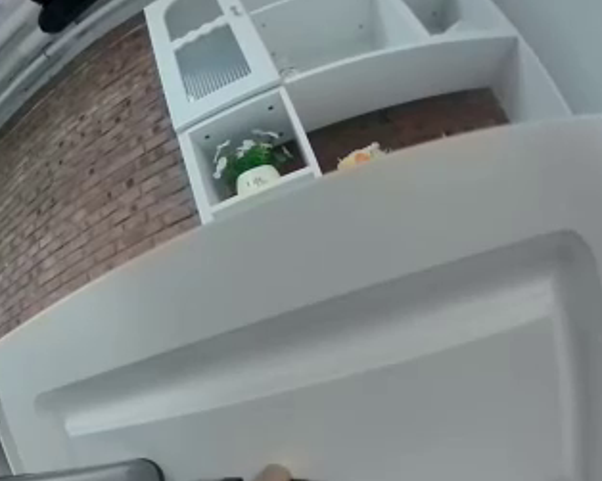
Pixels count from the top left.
The range from the camera to the surface at column 50, row 204 is 1.16m.
The range from the camera to the surface at column 29, row 242 is 1.14m.
By my estimate, the surface at column 336, row 94 is 0.84m from the camera.
